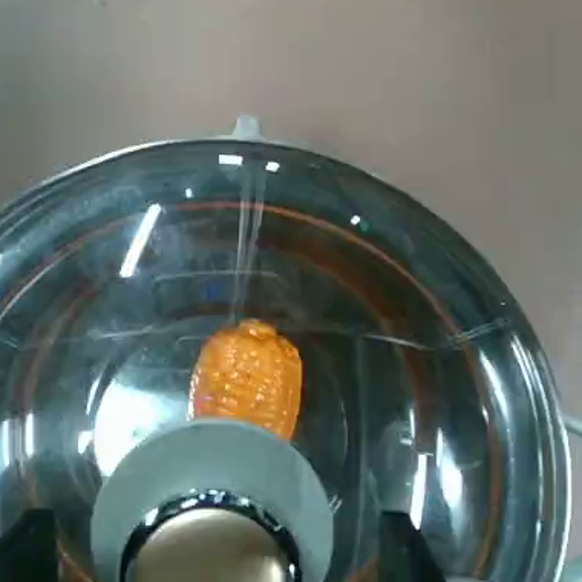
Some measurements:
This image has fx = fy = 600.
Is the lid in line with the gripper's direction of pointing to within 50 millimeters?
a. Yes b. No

a.

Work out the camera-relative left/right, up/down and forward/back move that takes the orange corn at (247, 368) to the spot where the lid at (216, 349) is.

13 millimeters left, 8 millimeters up, 3 millimeters forward

